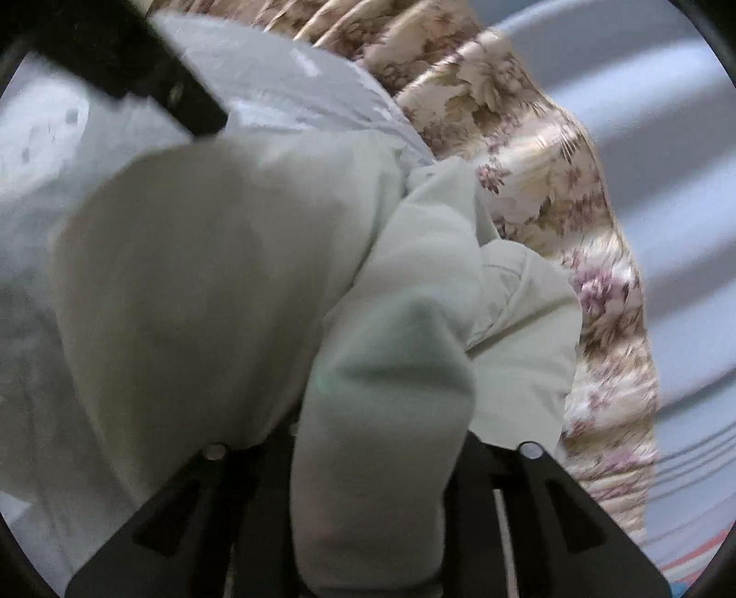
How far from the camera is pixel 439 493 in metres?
0.061

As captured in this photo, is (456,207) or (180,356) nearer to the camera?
(180,356)

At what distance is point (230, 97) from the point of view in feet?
0.528

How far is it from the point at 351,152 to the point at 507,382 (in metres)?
0.162

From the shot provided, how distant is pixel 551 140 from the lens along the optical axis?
310 millimetres

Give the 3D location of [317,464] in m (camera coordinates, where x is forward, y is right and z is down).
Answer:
(0.064, -0.013, 0.042)

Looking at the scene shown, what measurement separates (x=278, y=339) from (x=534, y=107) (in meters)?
0.557

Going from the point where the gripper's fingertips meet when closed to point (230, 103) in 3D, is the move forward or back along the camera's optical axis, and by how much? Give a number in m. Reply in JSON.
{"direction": "forward", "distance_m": 0.030}

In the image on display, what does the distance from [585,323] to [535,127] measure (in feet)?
1.156

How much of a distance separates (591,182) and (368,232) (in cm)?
44.2

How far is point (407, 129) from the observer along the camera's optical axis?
0.391 m

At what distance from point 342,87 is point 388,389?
0.383m

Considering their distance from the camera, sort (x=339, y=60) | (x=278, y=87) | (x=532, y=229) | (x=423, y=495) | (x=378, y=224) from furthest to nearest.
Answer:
(x=532, y=229)
(x=339, y=60)
(x=278, y=87)
(x=378, y=224)
(x=423, y=495)

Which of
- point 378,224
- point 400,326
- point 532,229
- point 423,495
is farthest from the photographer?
point 532,229

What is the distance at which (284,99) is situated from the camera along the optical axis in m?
0.204

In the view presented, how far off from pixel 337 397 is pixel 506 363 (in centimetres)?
11.4

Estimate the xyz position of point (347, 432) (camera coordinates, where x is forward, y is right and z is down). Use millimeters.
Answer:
(67, -5, 33)

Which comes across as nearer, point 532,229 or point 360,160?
point 360,160

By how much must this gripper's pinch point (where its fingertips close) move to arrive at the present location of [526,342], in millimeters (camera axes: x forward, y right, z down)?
(21, 93, -12)

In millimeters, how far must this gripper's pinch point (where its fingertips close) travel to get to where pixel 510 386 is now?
76

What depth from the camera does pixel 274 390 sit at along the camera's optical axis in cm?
8.9

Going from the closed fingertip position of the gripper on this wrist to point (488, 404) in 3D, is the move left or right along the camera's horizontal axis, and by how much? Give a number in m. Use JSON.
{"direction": "right", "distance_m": 0.059}

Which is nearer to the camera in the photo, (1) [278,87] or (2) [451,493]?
(2) [451,493]

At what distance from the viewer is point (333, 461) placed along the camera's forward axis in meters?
0.063

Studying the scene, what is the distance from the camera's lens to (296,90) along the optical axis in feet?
0.730

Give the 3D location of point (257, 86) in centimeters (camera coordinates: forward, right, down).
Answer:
(18.6, -10.0, -19.4)

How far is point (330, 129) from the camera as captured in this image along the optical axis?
23.6cm
